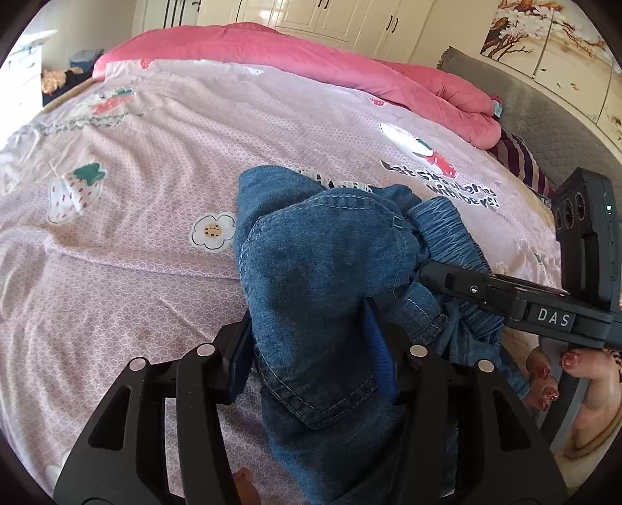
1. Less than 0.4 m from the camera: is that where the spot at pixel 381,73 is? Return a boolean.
false
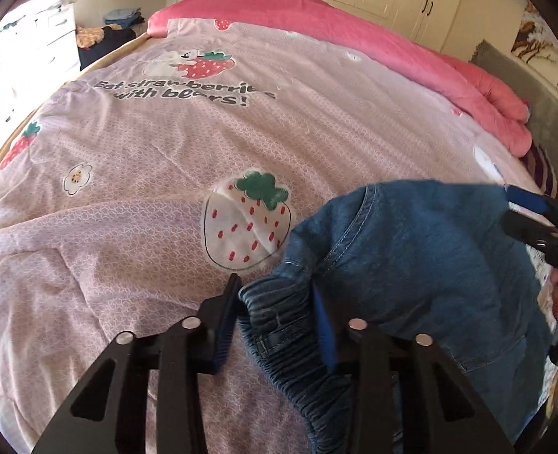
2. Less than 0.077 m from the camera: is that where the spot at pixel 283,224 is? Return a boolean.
false
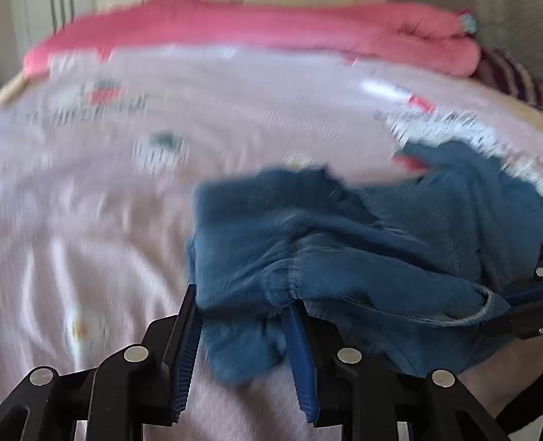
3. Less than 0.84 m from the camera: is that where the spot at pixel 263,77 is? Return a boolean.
true
